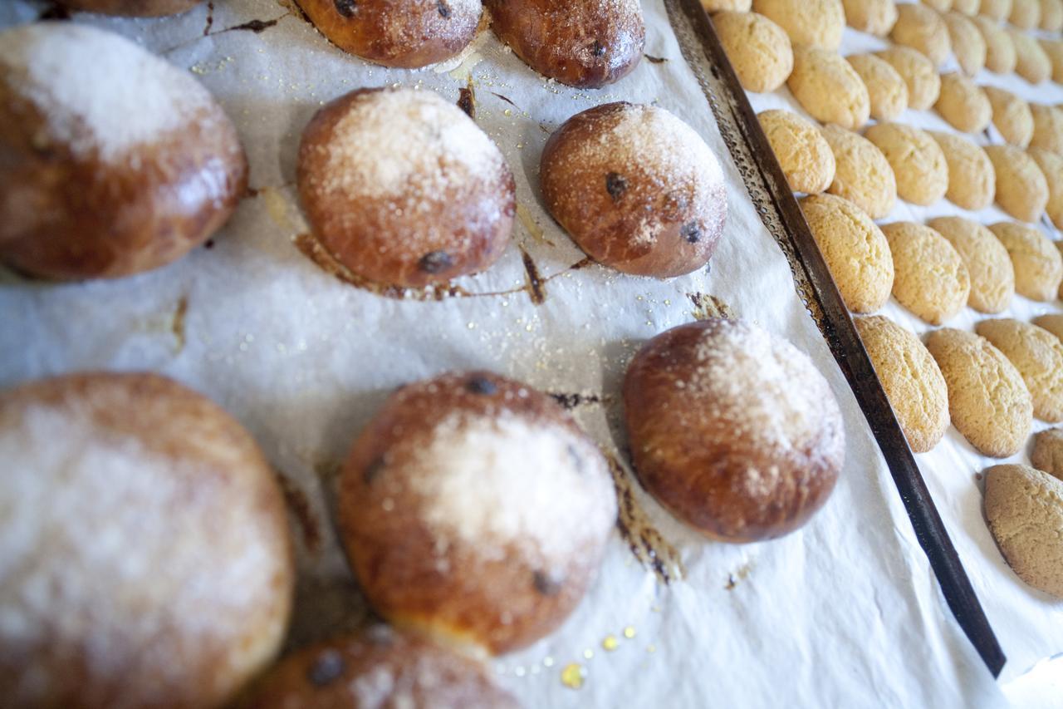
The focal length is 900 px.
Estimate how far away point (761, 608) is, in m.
0.354
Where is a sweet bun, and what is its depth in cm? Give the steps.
Position in the image: (474, 510)
Edge pixels: (385, 404), (565, 617)
Size in the image = √((565 − 385)² + (617 − 404)²) = 279 px
Real size ≈ 9.0 cm
Depth = focal length × real size / size in the image = 900 × 9.0 / 279 = 29.0 cm
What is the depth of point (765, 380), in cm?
34.9
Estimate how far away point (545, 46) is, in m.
0.417
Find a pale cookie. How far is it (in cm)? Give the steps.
Position in the image: (907, 380)
Edge pixels: (875, 315), (937, 444)
Size in the image = √((937 − 875)² + (444 − 315)²) = 143 px
Real size ≈ 6.9 cm
Depth = focal length × real size / size in the image = 900 × 6.9 / 143 = 43.4 cm
